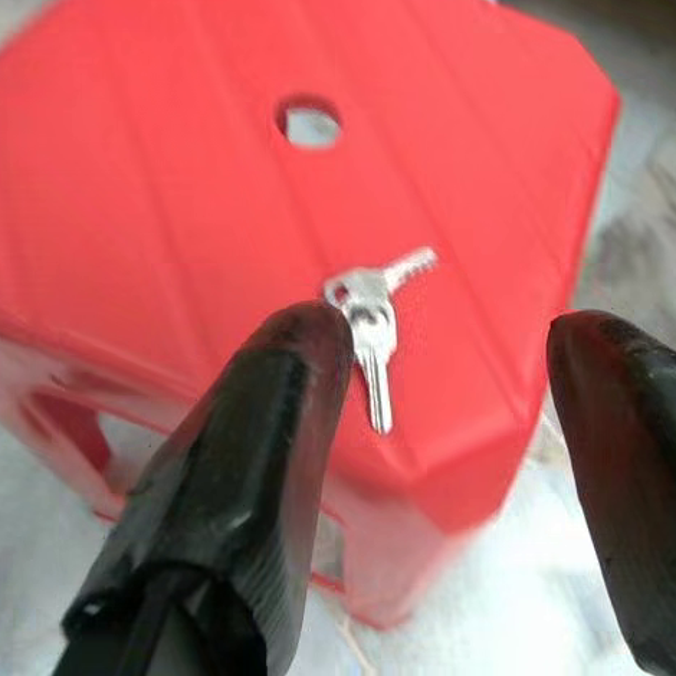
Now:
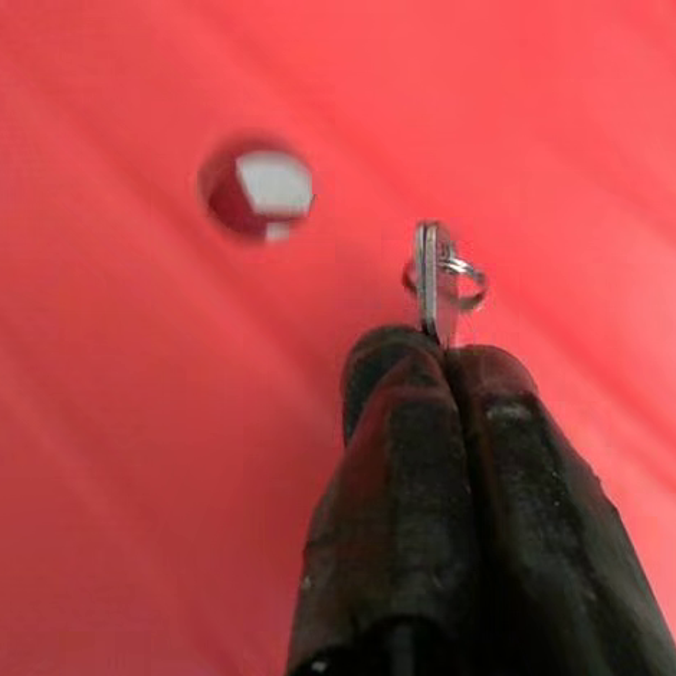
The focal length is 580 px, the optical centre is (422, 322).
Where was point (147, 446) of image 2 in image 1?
[191, 227]
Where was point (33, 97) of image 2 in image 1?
[201, 51]
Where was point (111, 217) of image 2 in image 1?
[217, 121]
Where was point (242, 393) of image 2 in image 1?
[252, 223]
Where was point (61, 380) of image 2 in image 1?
[157, 182]
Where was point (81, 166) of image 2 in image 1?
[212, 92]
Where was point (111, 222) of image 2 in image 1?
[216, 123]
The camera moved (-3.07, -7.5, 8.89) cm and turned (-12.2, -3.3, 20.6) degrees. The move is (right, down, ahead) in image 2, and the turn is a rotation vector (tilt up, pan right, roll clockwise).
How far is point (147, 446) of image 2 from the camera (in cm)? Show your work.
In image 1: (191, 227)
Lens distortion: small
Without the rotation = (191, 227) rotated by (12.2, 3.3, -20.6) degrees = (178, 186)
Disparity in y = 186 - 446 = -260 px
Pixels from centre = 186 - 322 = -136 px
Depth = (focal length * move down - pixels from centre * move ahead) / disparity = (580 * (-7.5) - (-136) * 8.89) / (-260) = (-4350 - (-1209.04)) / (-260) = -3140.96 / (-260) = 12.1 cm
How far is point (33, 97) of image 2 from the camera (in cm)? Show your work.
In image 1: (201, 51)
Lens distortion: small
Without the rotation = (201, 51) rotated by (12.2, 3.3, -20.6) degrees = (104, -2)
Disparity in y = -2 - 97 = -99 px
Pixels from centre = -2 - 322 = -324 px
Depth = (focal length * move down - pixels from centre * move ahead) / disparity = (580 * (-7.5) - (-324) * 8.89) / (-99) = (-4350 - (-2880.36)) / (-99) = -1469.64 / (-99) = 14.8 cm
